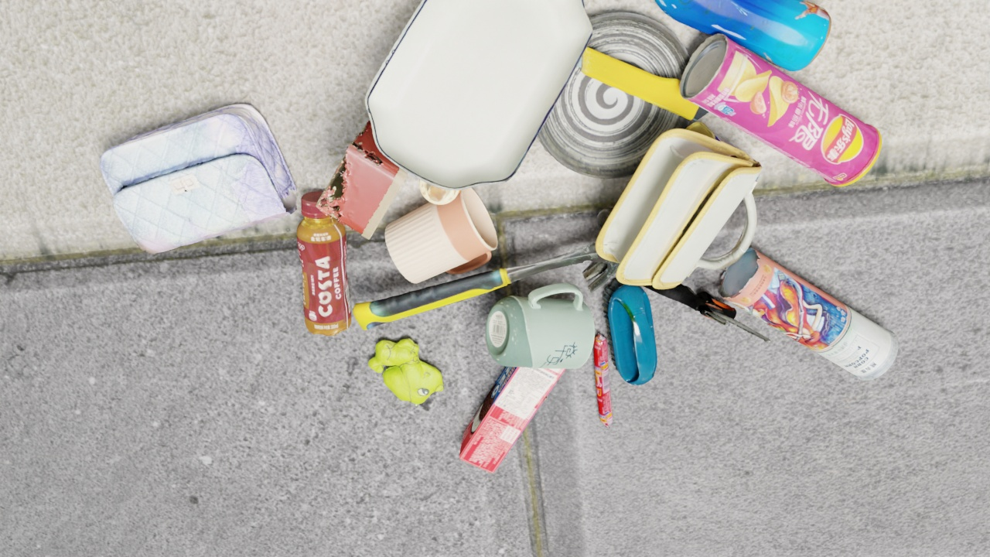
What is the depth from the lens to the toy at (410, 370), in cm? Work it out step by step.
Edge pixels: (379, 340), (429, 397)
Real size across the view ≈ 10.0 cm
Size in the image = √((429 - 379)² + (397 - 340)²) = 76 px
Focal length ≈ 710 px
Distance from the camera = focal length · real size / size in the image = 710 · 10.0 / 76 = 93.4 cm
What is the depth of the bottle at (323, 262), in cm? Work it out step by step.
Edge pixels: (319, 189), (327, 335)
Real size across the view ≈ 17.7 cm
Size in the image = √((327 - 319)² + (335 - 189)²) = 146 px
Distance from the camera = focal length · real size / size in the image = 710 · 17.7 / 146 = 86.1 cm
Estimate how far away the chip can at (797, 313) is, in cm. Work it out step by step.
Edge pixels: (727, 267), (893, 363)
Real size across the view ≈ 23.0 cm
Size in the image = √((893 - 727)² + (363 - 267)²) = 192 px
Distance from the camera = focal length · real size / size in the image = 710 · 23.0 / 192 = 85.1 cm
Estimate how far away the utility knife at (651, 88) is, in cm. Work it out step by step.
Edge pixels: (581, 58), (706, 112)
Real size across the view ≈ 14.2 cm
Size in the image = √((706 - 581)² + (112 - 58)²) = 136 px
Distance from the camera = focal length · real size / size in the image = 710 · 14.2 / 136 = 74.1 cm
